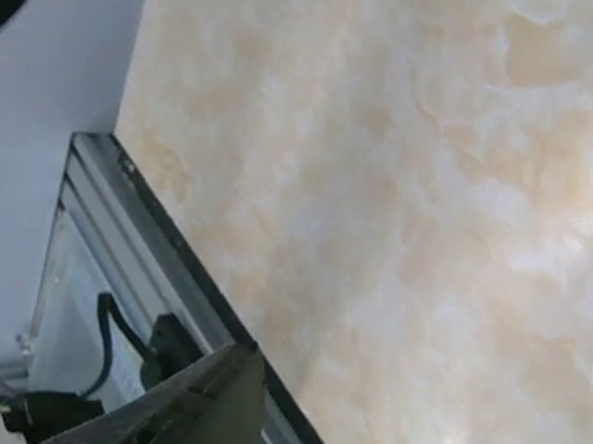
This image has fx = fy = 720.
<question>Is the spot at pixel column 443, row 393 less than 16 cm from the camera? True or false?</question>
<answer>false</answer>
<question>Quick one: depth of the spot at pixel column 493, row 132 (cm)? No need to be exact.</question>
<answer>around 30 cm</answer>
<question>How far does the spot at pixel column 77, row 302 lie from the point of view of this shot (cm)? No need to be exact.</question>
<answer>around 69 cm</answer>
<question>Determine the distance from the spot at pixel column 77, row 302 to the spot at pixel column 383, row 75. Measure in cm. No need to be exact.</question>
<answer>around 43 cm</answer>
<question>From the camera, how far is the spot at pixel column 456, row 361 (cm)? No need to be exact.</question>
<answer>around 32 cm</answer>
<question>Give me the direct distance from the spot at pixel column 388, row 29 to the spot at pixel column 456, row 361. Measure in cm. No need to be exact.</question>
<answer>around 16 cm</answer>
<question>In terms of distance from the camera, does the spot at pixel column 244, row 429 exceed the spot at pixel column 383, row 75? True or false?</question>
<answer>false</answer>
